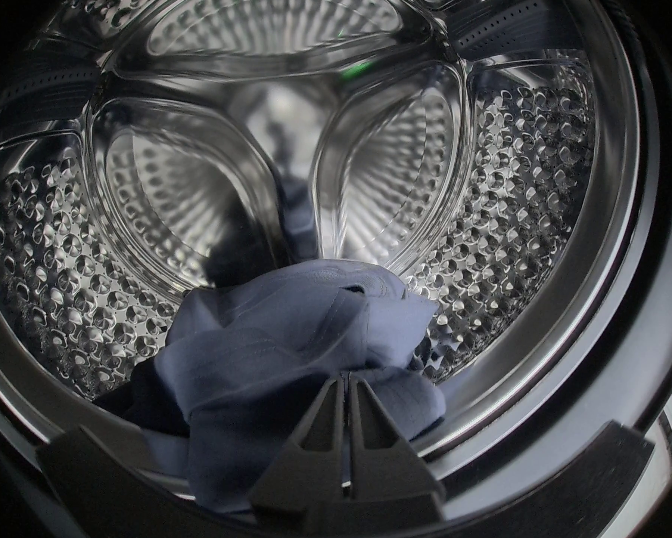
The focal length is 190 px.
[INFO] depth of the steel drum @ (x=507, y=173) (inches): 7
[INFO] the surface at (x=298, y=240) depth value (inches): 9
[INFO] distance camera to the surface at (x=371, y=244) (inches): 11
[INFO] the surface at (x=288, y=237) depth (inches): 9
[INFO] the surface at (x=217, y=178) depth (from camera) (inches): 7
